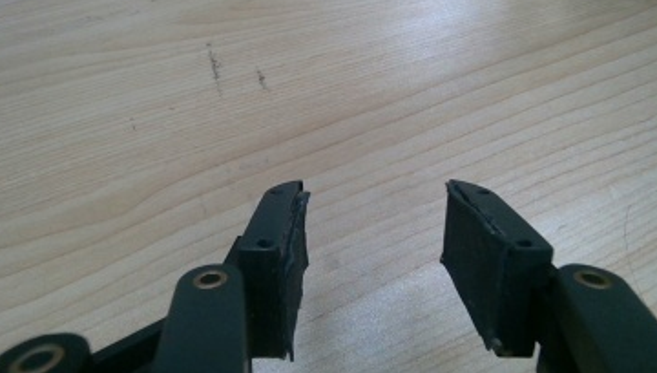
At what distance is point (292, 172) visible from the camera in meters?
0.17

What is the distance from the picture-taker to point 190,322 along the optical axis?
61 mm

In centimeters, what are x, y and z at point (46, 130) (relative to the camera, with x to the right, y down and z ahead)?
(-13.5, -2.7, 19.0)

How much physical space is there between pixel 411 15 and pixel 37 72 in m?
0.20

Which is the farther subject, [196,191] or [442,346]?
[196,191]

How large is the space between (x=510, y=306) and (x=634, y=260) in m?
0.10

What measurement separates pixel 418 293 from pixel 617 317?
8.2cm

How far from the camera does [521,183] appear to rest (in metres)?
0.16

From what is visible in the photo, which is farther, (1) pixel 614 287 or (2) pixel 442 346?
(2) pixel 442 346

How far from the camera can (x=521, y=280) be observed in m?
0.07

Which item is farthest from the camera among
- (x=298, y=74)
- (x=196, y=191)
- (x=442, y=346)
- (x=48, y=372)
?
(x=298, y=74)

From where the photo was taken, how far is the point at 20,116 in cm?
19.6

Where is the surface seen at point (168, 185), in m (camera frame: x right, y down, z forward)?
(-0.067, 0.000, 0.168)

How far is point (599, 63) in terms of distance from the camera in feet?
0.61

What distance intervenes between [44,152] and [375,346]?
0.17 metres

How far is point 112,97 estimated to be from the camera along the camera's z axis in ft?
0.65

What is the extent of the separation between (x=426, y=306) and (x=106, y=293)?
0.12 m

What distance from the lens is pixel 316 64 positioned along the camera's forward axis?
0.654ft

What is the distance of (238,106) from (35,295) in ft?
0.36

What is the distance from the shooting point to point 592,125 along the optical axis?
168mm

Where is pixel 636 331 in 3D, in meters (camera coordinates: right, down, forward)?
(0.044, 0.021, 0.055)

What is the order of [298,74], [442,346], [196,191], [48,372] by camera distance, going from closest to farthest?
1. [48,372]
2. [442,346]
3. [196,191]
4. [298,74]

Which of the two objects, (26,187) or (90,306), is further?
(26,187)
